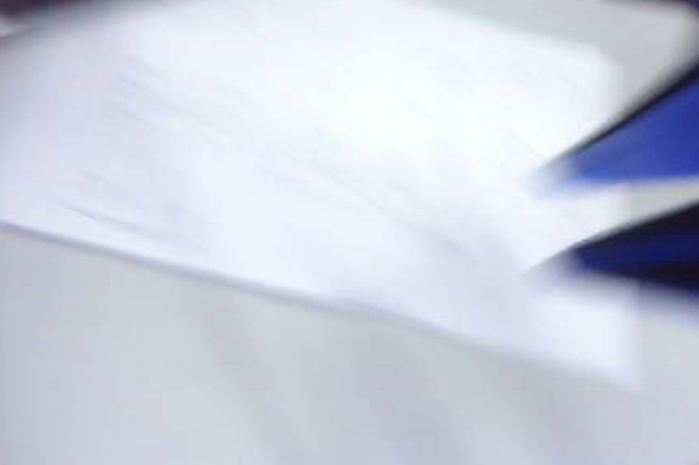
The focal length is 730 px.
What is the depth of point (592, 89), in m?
0.44
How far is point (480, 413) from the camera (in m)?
0.31
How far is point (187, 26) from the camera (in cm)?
37.4
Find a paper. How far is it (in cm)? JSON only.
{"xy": [271, 122], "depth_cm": 36.0}
